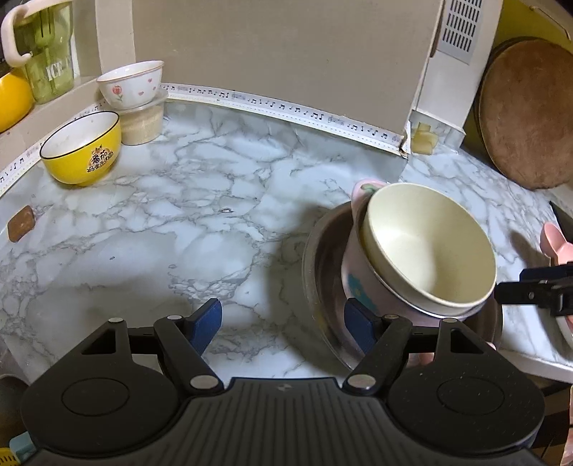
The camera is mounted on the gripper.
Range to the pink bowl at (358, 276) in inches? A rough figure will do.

Relative to the camera, the pink bowl at (358, 276) sits at a depth of 7 inches.

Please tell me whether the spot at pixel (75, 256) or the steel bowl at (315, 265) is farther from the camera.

In this photo, of the spot at pixel (75, 256) and the steel bowl at (315, 265), the more distant one is the spot at pixel (75, 256).

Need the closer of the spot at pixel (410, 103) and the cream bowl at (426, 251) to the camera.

Between the spot at pixel (410, 103) and the cream bowl at (426, 251), the one closer to the camera is the cream bowl at (426, 251).

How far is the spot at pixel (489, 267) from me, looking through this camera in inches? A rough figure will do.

The spot at pixel (489, 267) is at a depth of 6 inches.

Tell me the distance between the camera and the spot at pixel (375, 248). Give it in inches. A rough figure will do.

The camera sees the spot at pixel (375, 248) at a depth of 6 inches.

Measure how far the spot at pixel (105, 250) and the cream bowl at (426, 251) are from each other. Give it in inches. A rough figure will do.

The 3D distance between the spot at pixel (105, 250) and the cream bowl at (426, 251) comes to 13 inches.

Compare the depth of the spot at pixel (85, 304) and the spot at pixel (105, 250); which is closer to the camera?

Comparing how far the spot at pixel (85, 304) and the spot at pixel (105, 250) are from the camera, the nearer is the spot at pixel (85, 304).

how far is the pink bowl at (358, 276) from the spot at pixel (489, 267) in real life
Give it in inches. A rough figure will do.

The distance of the spot at pixel (489, 267) from the pink bowl at (358, 276) is about 4 inches.

